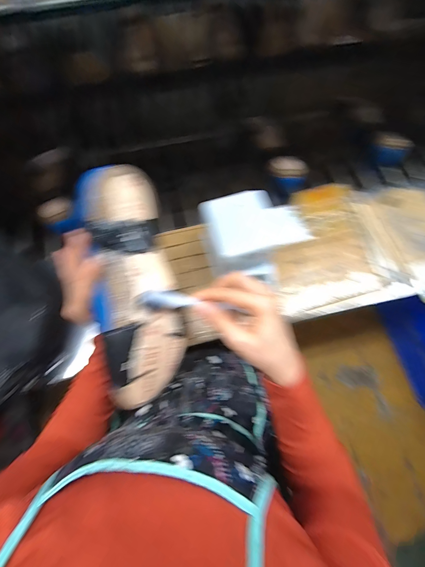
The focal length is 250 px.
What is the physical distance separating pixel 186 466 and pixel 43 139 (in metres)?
1.306

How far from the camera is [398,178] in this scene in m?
0.629

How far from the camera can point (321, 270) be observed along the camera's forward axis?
1.620 ft

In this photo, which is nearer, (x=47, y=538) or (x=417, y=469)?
(x=47, y=538)

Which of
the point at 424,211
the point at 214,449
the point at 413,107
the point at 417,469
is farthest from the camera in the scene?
the point at 417,469

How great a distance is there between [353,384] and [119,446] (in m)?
1.225

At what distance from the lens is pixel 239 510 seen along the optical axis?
19.8 centimetres

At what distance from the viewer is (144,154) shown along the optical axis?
1.323 m

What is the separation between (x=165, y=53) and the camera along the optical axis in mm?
998

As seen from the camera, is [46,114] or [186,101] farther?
[186,101]

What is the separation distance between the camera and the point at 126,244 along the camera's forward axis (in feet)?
0.831

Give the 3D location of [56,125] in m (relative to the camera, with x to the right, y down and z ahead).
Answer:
(-0.655, -0.664, 1.056)

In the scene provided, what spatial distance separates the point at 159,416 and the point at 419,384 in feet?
3.940

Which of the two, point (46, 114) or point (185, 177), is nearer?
point (46, 114)

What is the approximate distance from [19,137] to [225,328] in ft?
3.997

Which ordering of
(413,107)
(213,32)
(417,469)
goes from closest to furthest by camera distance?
(413,107), (213,32), (417,469)

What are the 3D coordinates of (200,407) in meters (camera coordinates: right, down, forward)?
(-0.019, 0.197, 0.401)

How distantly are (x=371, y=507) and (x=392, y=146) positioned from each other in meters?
1.349

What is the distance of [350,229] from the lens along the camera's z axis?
523mm

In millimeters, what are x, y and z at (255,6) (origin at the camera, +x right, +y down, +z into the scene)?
(162, -1042, 947)

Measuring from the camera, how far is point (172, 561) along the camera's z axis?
0.525 ft

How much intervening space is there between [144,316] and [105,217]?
0.104 meters

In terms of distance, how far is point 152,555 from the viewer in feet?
0.528
